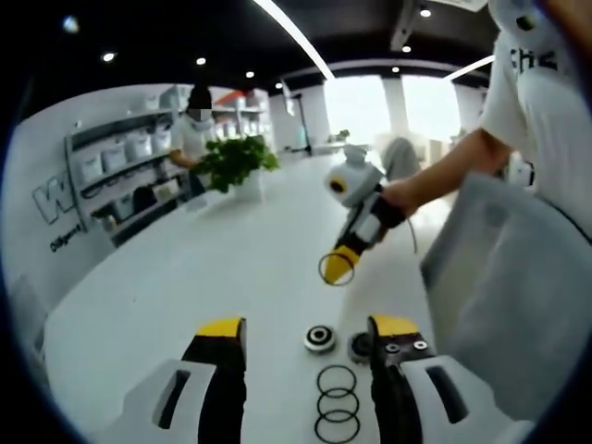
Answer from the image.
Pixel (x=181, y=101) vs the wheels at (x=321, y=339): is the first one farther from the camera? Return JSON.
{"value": true}

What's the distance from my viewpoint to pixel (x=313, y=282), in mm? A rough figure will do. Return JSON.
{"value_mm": 329}

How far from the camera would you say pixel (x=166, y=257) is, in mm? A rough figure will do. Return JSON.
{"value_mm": 495}

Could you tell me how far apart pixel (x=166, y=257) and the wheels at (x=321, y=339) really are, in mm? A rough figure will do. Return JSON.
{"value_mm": 525}

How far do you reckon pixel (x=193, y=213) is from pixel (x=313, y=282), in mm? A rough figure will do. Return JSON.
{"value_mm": 788}

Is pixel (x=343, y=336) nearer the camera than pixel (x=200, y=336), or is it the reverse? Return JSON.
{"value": "pixel (x=200, y=336)"}

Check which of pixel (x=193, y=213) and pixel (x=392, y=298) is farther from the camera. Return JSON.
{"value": "pixel (x=193, y=213)"}

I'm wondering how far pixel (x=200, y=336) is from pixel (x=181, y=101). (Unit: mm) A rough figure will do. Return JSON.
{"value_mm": 2940}

